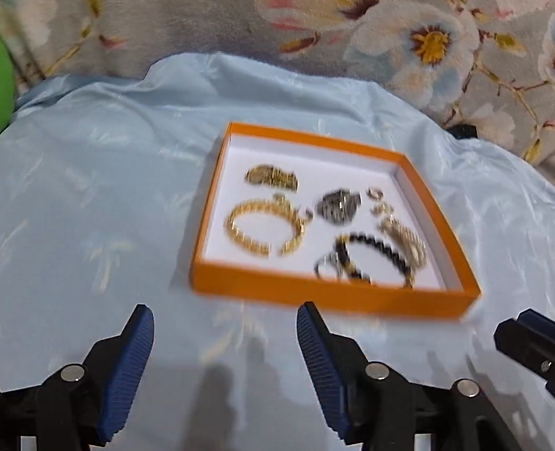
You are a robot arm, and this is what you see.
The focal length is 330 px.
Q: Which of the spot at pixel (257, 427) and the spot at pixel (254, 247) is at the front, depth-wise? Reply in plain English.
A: Looking at the spot at pixel (257, 427) and the spot at pixel (254, 247), the camera sits closer to the spot at pixel (257, 427).
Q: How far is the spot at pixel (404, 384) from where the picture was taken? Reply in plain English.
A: The range from the camera to the spot at pixel (404, 384) is 7.4 centimetres.
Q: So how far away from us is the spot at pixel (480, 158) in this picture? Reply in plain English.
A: By my estimate, the spot at pixel (480, 158) is 42.1 centimetres from the camera.
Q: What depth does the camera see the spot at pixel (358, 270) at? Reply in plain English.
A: Seen from the camera, the spot at pixel (358, 270) lies at a depth of 24.1 centimetres.
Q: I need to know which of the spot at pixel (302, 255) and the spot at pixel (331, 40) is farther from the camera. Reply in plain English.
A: Given the spot at pixel (302, 255) and the spot at pixel (331, 40), the farther one from the lens is the spot at pixel (331, 40).
